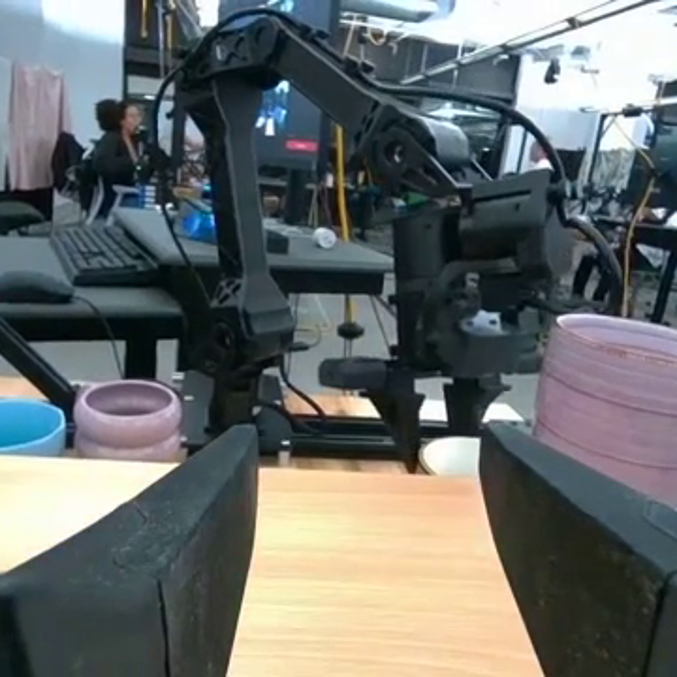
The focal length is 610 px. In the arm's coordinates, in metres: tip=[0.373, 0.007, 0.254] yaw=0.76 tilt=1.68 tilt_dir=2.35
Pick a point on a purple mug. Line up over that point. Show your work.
Purple mug: pixel (632, 407)
Going straight down, the gripper lands: below the picture
Gap right in the picture ≈ 0.136 m
Gap up in the picture ≈ 0.156 m
Picture right, in the arm's axes = (cos(yaw), sin(yaw)) = (cos(0.76), sin(0.76)) = (0.725, 0.689)
Picture up, in the arm's axes = (-sin(yaw), cos(yaw)) = (-0.689, 0.725)
Move = gap right × picture right + gap up × picture up = 0.136 × (0.725, 0.689) + 0.156 × (-0.689, 0.725) = (-0.009, 0.207) m
New position = tip + move = (0.373, 0.007) + (-0.009, 0.207) = (0.364, 0.214) m
Distance to move = √((-0.009)² + 0.207²) = 0.207 m
Lined up before moving (within 0.02 m)? 0.207 ≥ 0.02, so no
